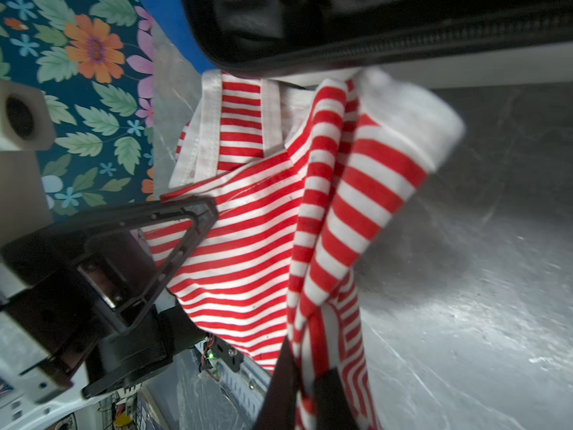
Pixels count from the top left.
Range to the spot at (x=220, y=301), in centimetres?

15.5

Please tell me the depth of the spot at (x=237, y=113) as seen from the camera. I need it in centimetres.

14.8

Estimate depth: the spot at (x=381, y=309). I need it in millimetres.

211

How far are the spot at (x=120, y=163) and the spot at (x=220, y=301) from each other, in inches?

21.3

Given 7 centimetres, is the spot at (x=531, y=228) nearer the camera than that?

no

